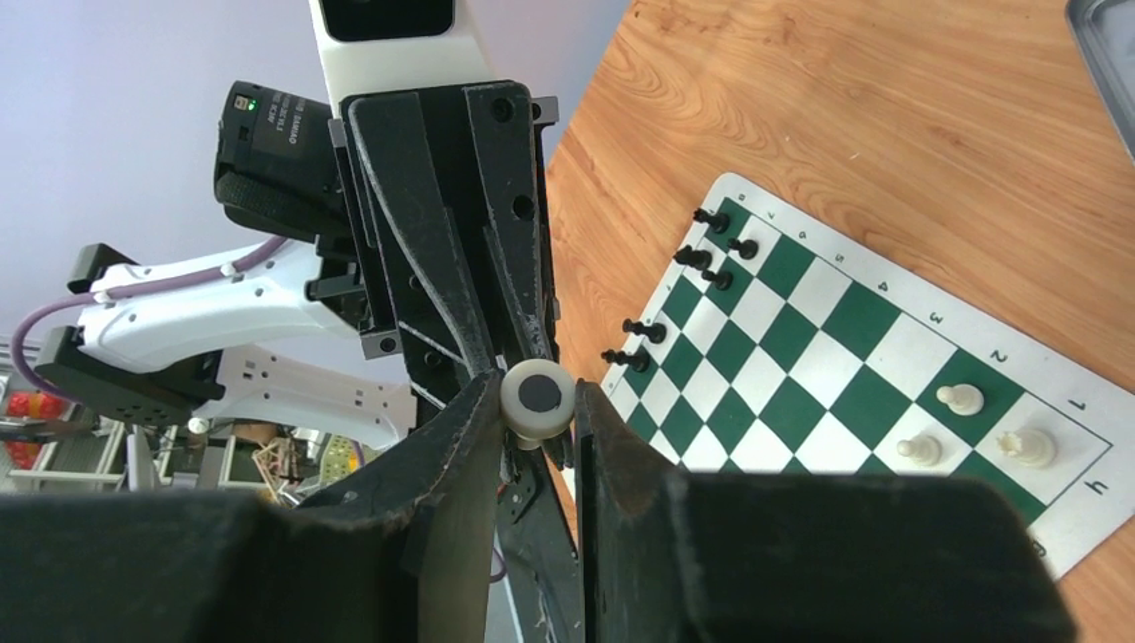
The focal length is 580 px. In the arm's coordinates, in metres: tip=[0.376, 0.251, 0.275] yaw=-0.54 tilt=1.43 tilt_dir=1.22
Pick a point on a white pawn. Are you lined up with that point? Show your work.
White pawn: at (963, 398)
Where the gripper would land if it went straight down: (538, 387)
Gap right in the image ≈ 0.010 m
Gap up in the image ≈ 0.040 m
Image right, in the arm's axes = (cos(yaw), sin(yaw)) = (cos(-0.54), sin(-0.54)) = (0.858, -0.514)
Image up, in the arm's axes = (-sin(yaw), cos(yaw)) = (0.514, 0.858)
Move = gap right × image right + gap up × image up = 0.010 × (0.858, -0.514) + 0.040 × (0.514, 0.858) = (0.029, 0.029) m
Goal = tip + move = (0.376, 0.251) + (0.029, 0.029) = (0.405, 0.280) m
Length of the move = √(0.029² + 0.029²) = 0.041 m
Lined up (within 0.02 m)? 0.041 ≥ 0.02, so no
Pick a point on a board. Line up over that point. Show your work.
Board: at (806, 358)
Where the gripper would land if it went straight down: (538, 387)
Gap right in the image ≈ -0.076 m (as if seen from straight overhead; perspective puts the point's pixel right of the landing spot)
Gap up in the image ≈ 0.093 m
Image right, in the arm's axes = (cos(yaw), sin(yaw)) = (cos(-0.54), sin(-0.54)) = (0.858, -0.514)
Image up, in the arm's axes = (-sin(yaw), cos(yaw)) = (0.514, 0.858)
Move = gap right × image right + gap up × image up = -0.076 × (0.858, -0.514) + 0.093 × (0.514, 0.858) = (-0.017, 0.119) m
Goal = tip + move = (0.376, 0.251) + (-0.017, 0.119) = (0.359, 0.370) m
Length of the move = √((-0.017)² + 0.119²) = 0.120 m
Lined up already (within 0.02 m)? 0.120 ≥ 0.02, so no
